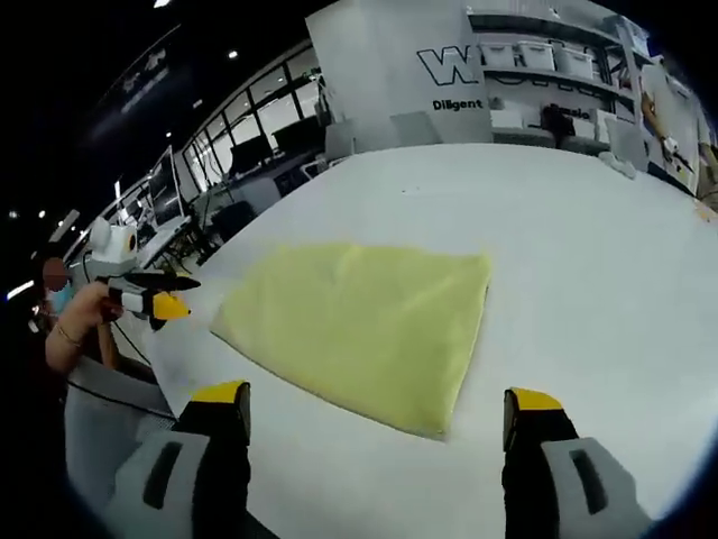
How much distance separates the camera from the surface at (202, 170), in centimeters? 449 centimeters
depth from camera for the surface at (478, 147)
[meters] 0.74 meters
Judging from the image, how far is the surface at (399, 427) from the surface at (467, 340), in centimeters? 10 centimeters
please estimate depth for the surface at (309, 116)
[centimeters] 295 centimeters
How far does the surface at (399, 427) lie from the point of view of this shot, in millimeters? 158 millimeters
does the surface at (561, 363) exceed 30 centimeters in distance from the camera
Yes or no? No
